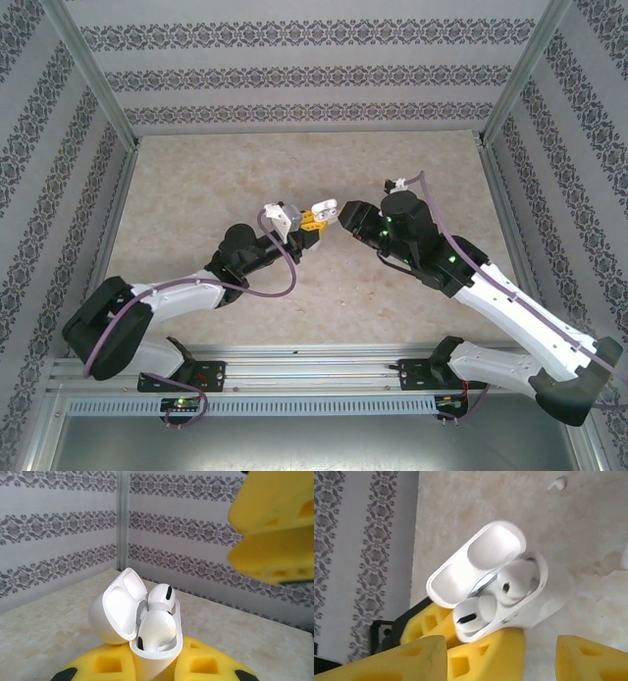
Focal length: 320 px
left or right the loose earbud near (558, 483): right
